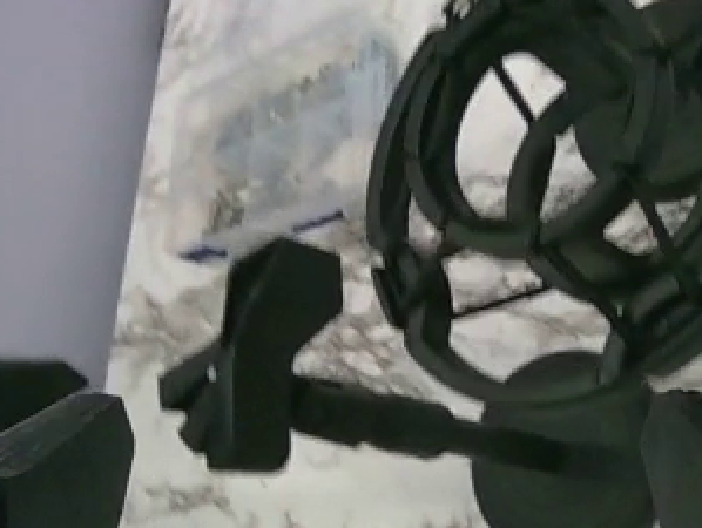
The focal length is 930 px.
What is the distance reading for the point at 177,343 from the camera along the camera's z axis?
72.7 cm

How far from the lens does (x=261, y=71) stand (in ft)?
2.304

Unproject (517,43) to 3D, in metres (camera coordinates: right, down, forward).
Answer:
(0.034, -0.044, 0.184)

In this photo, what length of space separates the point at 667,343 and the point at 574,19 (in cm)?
6.6

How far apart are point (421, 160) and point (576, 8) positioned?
0.137 ft

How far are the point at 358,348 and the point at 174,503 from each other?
0.202m

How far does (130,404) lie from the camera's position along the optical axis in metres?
0.751

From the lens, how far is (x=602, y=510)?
1.381 ft

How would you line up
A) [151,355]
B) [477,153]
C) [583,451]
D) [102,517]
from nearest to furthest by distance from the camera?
[102,517] → [583,451] → [477,153] → [151,355]

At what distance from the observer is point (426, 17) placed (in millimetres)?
620

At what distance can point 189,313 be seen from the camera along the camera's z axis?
724 millimetres

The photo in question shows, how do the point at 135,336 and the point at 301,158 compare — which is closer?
the point at 301,158

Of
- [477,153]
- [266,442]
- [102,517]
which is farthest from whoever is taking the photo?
[477,153]

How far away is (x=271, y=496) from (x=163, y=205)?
0.295m

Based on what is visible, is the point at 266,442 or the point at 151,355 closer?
the point at 266,442

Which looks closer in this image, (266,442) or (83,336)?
(266,442)

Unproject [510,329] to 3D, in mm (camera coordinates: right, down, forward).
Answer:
(88, 36, 503)

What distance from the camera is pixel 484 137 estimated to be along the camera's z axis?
0.553 meters

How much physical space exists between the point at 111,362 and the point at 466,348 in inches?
14.85

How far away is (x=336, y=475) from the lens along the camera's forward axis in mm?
568

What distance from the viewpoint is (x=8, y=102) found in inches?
31.83

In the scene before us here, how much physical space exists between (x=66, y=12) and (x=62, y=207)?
0.180 meters

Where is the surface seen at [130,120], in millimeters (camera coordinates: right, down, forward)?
(-205, -134, 888)
